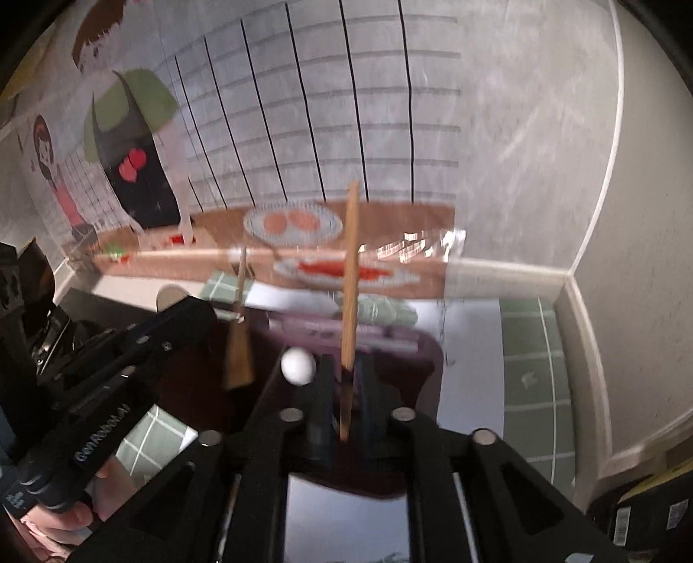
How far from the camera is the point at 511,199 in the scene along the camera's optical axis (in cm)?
18.9

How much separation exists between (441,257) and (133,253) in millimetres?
531

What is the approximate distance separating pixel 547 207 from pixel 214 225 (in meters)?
0.366

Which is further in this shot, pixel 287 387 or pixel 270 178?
pixel 270 178

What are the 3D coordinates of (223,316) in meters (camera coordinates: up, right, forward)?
(-0.016, -0.090, 0.181)

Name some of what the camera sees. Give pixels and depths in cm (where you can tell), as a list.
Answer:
- dark purple tray [416,346]: 14.4 cm
- white baseboard [580,329]
- wooden chopstick [350,277]

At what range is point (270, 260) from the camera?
12.15 inches

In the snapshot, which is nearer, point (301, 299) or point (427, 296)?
point (427, 296)

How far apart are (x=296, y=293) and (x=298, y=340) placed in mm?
165

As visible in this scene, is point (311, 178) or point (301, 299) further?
point (301, 299)

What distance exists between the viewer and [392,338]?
0.150m

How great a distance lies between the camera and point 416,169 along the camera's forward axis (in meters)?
0.198

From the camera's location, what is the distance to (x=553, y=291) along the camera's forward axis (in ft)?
0.744

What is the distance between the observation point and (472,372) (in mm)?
222

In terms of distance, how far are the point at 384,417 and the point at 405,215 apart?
19.4 centimetres

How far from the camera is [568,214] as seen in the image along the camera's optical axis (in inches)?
6.88

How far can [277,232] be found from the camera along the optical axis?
11.26 inches

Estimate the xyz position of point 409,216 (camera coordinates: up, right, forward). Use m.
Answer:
(0.071, 0.059, 0.233)
